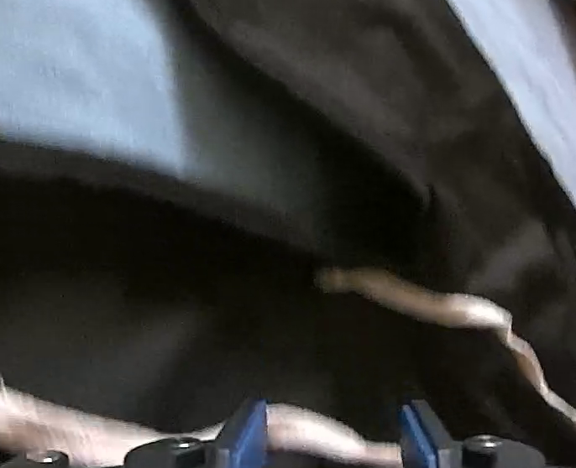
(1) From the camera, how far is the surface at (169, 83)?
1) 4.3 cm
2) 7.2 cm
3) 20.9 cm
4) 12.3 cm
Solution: 3
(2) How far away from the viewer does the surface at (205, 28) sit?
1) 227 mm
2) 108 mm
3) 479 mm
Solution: 1
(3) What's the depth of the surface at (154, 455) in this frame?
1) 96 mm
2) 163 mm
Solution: 1
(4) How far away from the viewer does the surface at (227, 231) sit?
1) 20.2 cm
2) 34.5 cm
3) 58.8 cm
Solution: 1
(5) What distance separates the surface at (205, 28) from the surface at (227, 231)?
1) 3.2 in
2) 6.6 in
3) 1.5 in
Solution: 1
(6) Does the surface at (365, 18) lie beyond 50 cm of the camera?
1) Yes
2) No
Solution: 2
